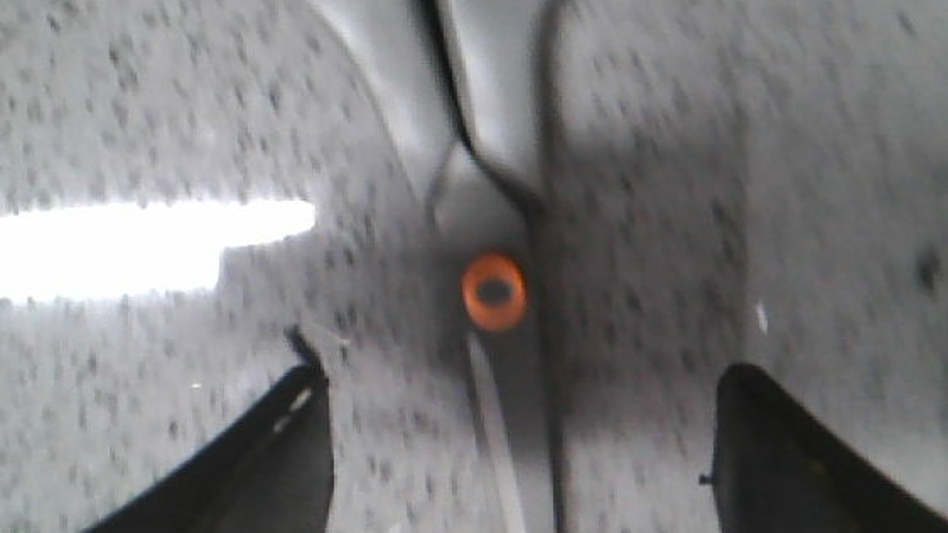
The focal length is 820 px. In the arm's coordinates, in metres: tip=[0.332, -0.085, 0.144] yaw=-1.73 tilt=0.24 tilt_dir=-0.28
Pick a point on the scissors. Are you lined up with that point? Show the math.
Scissors: at (452, 78)
Spot straight below the gripper: (530, 357)
Gap right in the picture ≈ -0.012 m
Gap up in the picture ≈ 0.050 m
Picture right, in the arm's axes = (cos(yaw), sin(yaw)) = (cos(-1.73), sin(-1.73)) = (-0.159, -0.987)
Picture up, in the arm's axes = (-sin(yaw), cos(yaw)) = (0.987, -0.159)
Move = gap right · picture right + gap up · picture up = -0.012 · (-0.159, -0.987) + 0.050 · (0.987, -0.159) = (0.051, 0.004) m
Goal = tip + move = (0.332, -0.085) + (0.051, 0.004) = (0.383, -0.081) m
Length of the move = √(0.051² + 0.004²) = 0.051 m
Lined up (within 0.02 m)? 0.051 ≥ 0.02, so no
